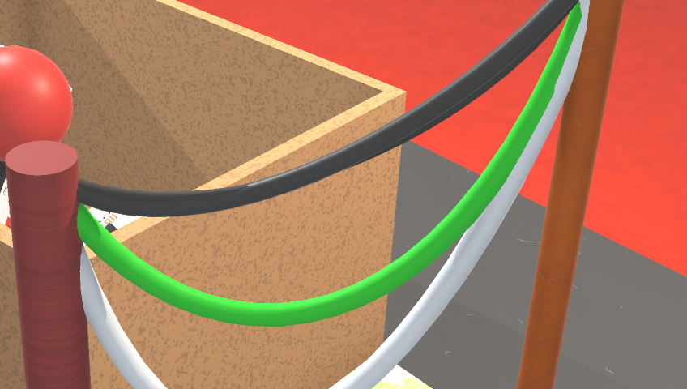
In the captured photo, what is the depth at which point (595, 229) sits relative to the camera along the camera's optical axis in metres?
2.654

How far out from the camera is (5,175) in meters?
0.906

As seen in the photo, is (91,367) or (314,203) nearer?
(91,367)

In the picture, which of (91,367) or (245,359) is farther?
(245,359)

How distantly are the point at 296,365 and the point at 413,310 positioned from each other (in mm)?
339

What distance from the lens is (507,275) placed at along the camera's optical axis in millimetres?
1056

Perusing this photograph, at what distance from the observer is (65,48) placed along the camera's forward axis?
3.454 ft

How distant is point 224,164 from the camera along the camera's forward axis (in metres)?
0.978

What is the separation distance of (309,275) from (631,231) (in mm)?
1929

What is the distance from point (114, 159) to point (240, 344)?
1.061 ft

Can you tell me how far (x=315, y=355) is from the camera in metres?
0.880

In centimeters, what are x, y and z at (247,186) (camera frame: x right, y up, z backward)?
(-3.8, 0.3, -49.9)

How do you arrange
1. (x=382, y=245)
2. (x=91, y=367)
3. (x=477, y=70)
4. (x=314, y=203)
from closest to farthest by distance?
(x=477, y=70)
(x=91, y=367)
(x=314, y=203)
(x=382, y=245)

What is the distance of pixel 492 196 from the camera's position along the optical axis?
0.506 meters

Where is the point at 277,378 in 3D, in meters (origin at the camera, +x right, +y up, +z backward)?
(-0.045, -0.124, -0.850)

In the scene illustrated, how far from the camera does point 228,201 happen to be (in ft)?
1.635

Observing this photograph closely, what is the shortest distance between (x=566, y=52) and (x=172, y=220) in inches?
11.57

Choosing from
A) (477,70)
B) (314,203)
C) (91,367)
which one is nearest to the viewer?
(477,70)

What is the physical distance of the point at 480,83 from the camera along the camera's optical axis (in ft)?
1.574

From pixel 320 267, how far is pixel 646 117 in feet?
7.936

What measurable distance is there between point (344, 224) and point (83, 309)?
1.134 feet

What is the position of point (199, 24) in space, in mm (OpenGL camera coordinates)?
(-107, 127, -936)

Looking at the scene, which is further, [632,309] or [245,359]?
[632,309]
